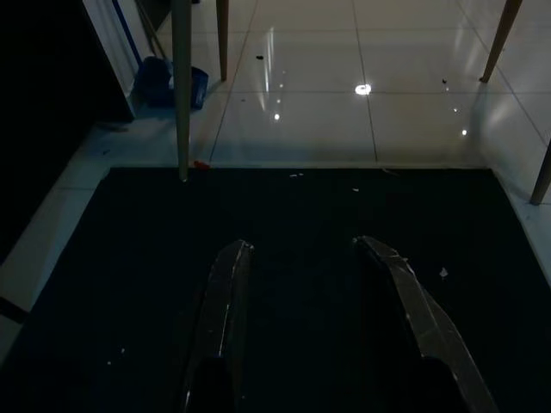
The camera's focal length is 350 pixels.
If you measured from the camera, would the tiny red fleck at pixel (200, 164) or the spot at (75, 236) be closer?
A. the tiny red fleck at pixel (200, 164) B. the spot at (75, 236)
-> B
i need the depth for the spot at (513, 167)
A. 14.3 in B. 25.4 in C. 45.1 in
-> C
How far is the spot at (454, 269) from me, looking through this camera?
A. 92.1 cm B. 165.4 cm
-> A
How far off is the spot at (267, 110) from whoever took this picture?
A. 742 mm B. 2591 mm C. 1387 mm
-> C
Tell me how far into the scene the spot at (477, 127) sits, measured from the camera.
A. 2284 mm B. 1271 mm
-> B
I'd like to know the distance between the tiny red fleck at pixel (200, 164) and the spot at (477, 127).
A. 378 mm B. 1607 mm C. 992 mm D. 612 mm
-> C
